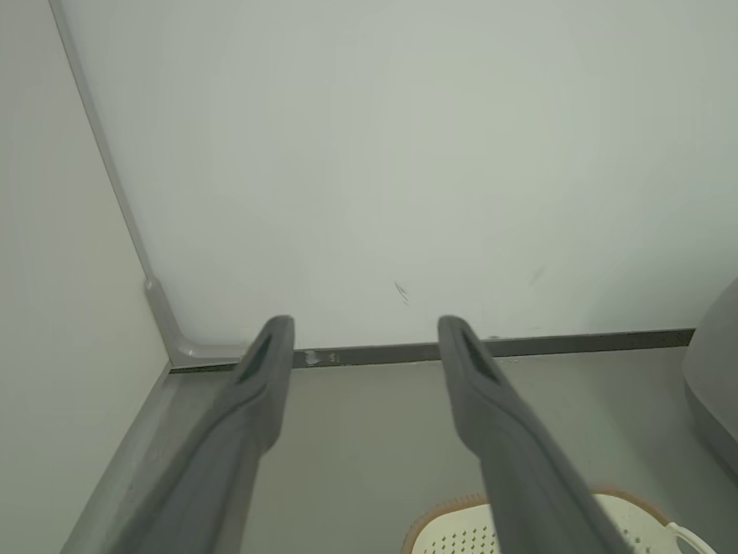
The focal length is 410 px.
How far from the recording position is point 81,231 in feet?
2.194

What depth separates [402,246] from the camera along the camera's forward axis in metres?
0.822

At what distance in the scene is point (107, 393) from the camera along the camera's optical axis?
2.233 ft

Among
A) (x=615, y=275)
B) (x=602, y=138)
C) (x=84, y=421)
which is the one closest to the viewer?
(x=84, y=421)

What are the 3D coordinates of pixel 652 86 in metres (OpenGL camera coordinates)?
(0.475, 0.319, -0.674)

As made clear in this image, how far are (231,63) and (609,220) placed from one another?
2.449ft

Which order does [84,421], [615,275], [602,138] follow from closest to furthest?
[84,421], [602,138], [615,275]

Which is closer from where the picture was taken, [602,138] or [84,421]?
[84,421]

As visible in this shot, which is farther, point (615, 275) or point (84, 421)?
point (615, 275)

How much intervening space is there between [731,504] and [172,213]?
3.540 ft

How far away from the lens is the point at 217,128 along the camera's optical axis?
732 mm

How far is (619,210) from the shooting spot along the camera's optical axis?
779 millimetres

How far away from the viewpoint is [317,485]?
667 millimetres

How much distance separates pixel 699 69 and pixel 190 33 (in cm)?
83.6

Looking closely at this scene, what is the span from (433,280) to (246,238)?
39.2 cm

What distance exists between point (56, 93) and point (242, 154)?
11.62 inches

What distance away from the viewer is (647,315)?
0.888 metres

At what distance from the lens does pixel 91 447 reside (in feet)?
2.045

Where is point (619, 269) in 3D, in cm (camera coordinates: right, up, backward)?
(52.4, 1.5, -83.8)

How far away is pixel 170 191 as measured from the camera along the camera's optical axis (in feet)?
2.570

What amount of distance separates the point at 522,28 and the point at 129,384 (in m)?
0.910

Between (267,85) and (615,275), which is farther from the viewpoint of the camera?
(615,275)

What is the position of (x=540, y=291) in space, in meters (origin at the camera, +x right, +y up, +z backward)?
(0.367, -0.033, -0.865)
